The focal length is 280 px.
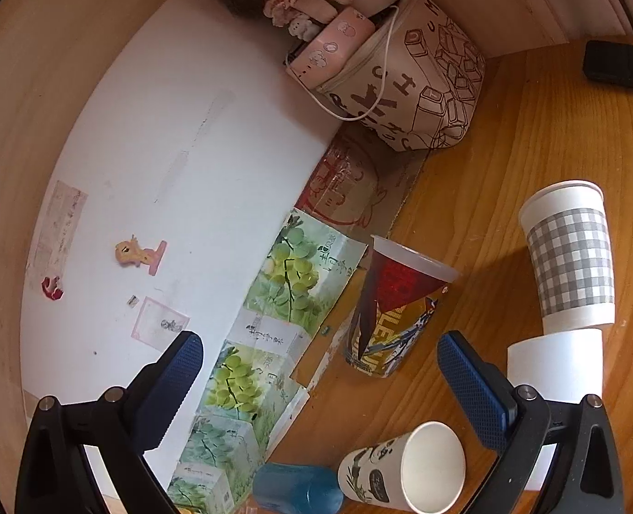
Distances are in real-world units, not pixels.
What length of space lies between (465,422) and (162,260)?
376 mm

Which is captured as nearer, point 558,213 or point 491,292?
point 558,213

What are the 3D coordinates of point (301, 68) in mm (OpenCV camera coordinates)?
(-18, -227, 285)

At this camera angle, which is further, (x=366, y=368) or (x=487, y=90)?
(x=487, y=90)

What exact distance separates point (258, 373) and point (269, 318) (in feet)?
0.33

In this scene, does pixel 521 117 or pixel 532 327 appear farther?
pixel 521 117

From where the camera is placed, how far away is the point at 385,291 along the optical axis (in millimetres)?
217

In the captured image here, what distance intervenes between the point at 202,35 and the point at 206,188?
22.3 cm

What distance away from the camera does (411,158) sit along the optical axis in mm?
370

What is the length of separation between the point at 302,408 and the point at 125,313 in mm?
276

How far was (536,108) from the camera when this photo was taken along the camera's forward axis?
0.21 metres

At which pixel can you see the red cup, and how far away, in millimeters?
[392, 307], 214 millimeters

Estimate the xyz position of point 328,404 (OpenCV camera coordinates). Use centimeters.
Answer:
(1.5, 17.8, 30.7)

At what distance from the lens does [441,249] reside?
0.894ft

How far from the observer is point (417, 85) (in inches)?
10.06

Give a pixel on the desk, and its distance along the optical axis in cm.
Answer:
(545,139), 19.2 cm

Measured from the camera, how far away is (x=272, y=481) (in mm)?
231

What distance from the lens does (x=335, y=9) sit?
0.788ft

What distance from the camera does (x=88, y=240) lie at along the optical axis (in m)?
0.28
